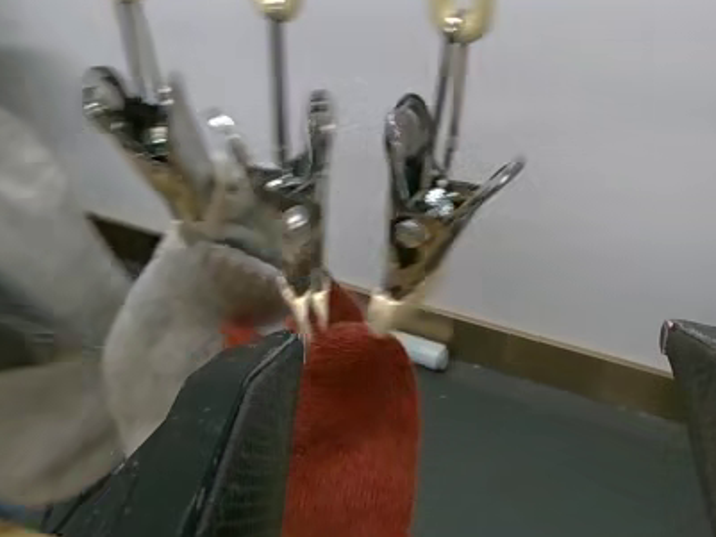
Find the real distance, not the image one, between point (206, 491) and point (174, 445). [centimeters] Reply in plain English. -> Measured in 3D, the distance from point (206, 491) to point (174, 445) is 0.9cm.
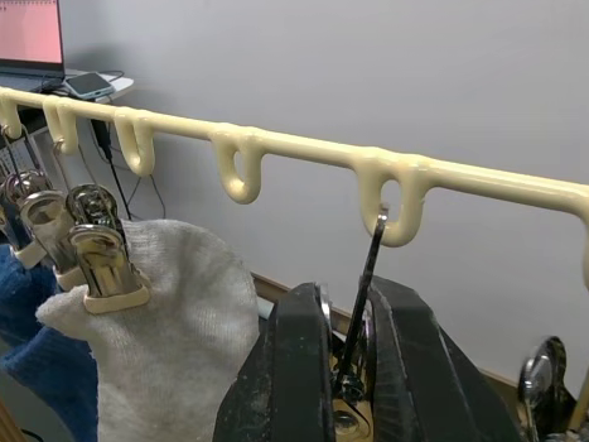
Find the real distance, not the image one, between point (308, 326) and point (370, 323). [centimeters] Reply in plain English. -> Measured in 3D, the distance from point (308, 326) to point (370, 323) is 2.1cm.
